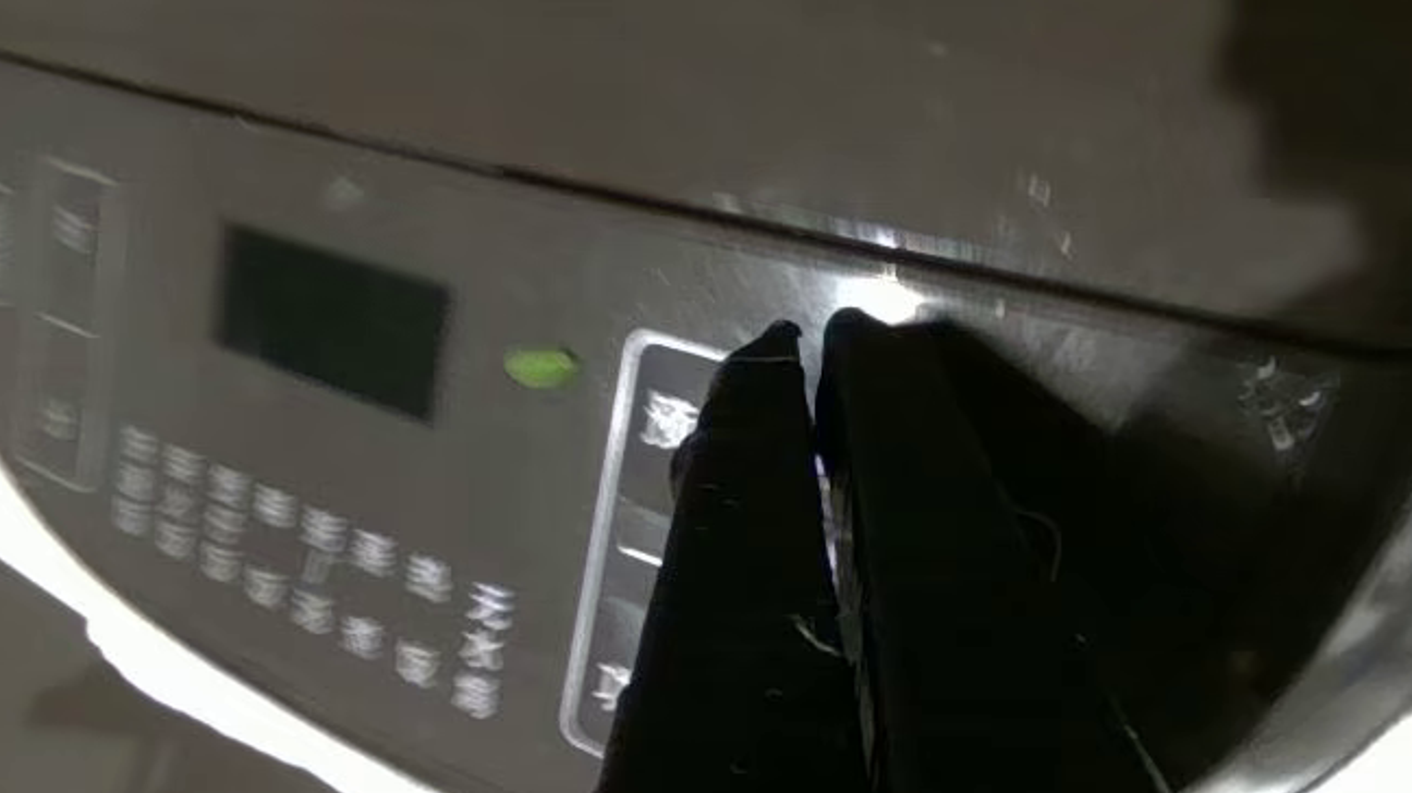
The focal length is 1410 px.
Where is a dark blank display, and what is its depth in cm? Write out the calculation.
Position in the image: (338, 319)
Opposite edges: (313, 379), (347, 258)
Size in pixels = sqrt((347 - 313)^2 + (379 - 258)^2) = 126 px
Actual size: about 1.5 cm
Distance from the camera = focal length * actual size / size in pixels = 1410 * 1.5 / 126 = 16.8 cm
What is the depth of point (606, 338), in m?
0.14
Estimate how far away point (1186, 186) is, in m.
0.11
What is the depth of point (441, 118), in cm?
15.6
